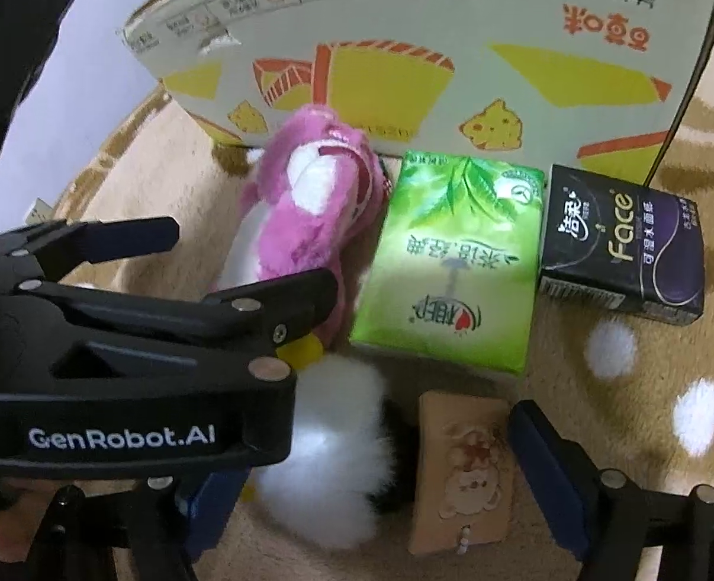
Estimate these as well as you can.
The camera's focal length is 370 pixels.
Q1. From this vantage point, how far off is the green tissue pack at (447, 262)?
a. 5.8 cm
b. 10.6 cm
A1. b. 10.6 cm

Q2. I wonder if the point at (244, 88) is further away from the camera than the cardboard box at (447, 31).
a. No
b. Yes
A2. b. Yes

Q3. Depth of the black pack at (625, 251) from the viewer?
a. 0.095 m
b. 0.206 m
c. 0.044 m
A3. a. 0.095 m

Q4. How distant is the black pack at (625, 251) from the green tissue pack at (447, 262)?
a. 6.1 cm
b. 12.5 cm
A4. a. 6.1 cm

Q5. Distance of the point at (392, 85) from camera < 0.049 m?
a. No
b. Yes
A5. a. No

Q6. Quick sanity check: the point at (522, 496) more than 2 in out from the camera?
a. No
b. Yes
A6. b. Yes

